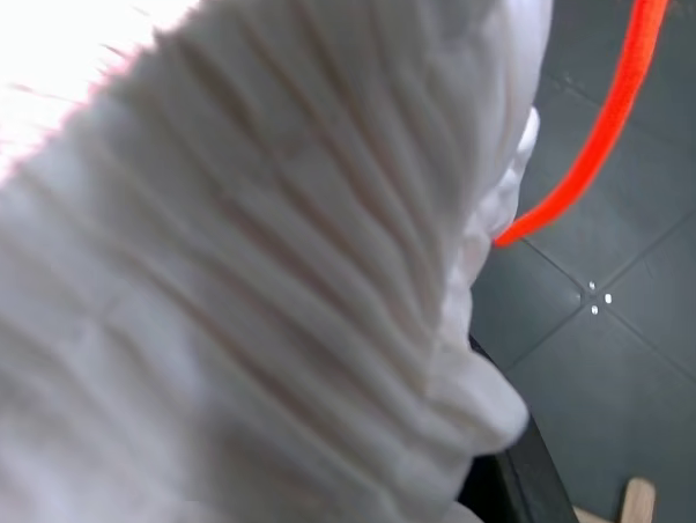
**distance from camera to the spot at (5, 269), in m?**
0.081 m

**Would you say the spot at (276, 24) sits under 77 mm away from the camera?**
nope

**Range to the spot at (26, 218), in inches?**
3.3 in

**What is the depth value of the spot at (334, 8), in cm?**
9.5 cm

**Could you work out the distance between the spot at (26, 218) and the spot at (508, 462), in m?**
0.096 m

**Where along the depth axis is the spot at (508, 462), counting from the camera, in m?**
0.071 m

